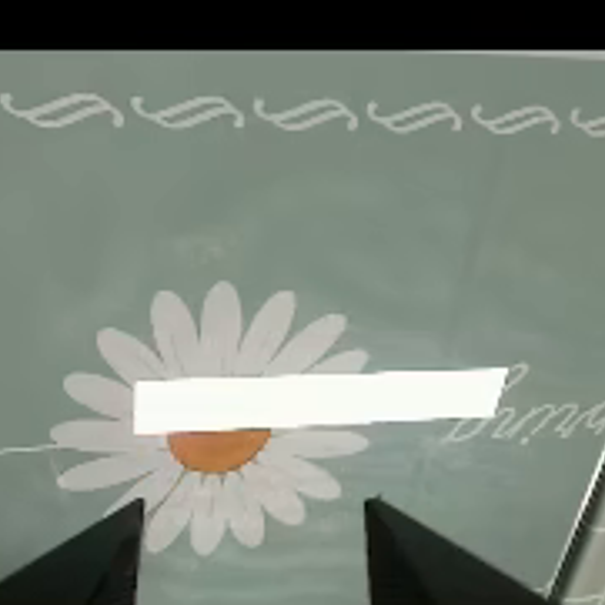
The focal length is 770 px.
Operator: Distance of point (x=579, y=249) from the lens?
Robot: Roughly 29.6 centimetres
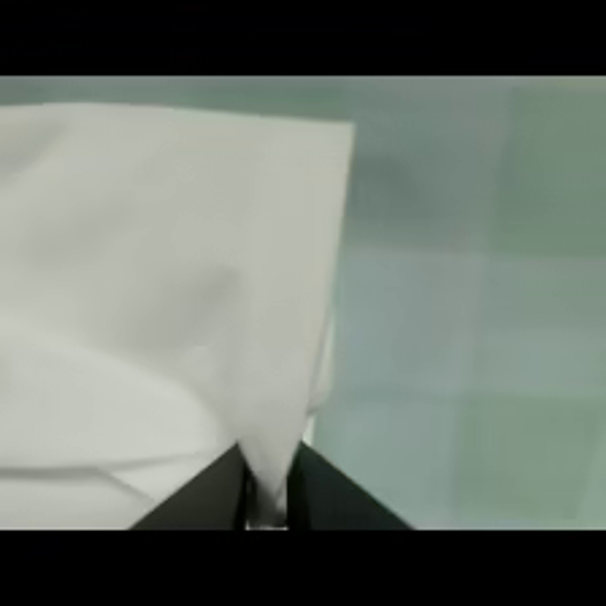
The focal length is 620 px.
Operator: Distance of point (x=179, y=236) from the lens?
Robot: Roughly 17.8 centimetres
